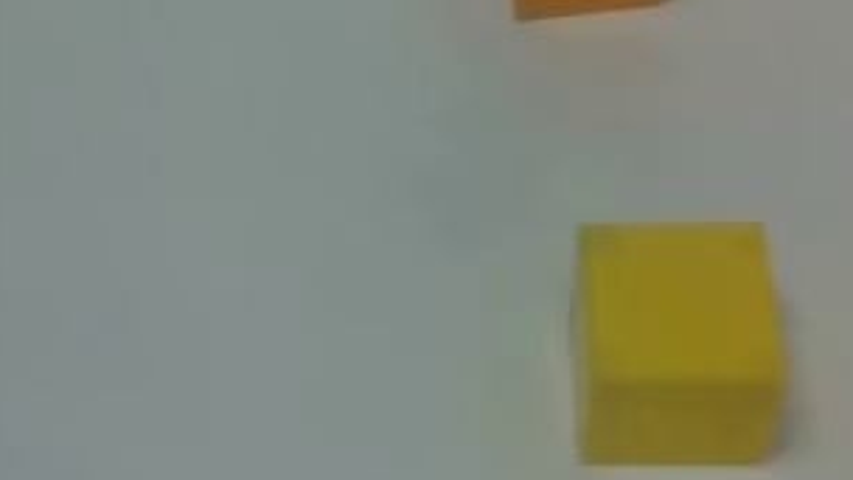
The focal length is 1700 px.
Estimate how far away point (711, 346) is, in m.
0.34
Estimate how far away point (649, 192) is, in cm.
41.0
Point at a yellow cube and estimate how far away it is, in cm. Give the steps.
Pixel: (674, 321)
Edges: (680, 225), (680, 464)
Apparent size = 464 − 225 = 239 px
Real size ≈ 5.0 cm
Distance = focal length × real size / apparent size = 1700 × 5.0 / 239 = 35.6 cm
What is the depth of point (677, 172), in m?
0.41
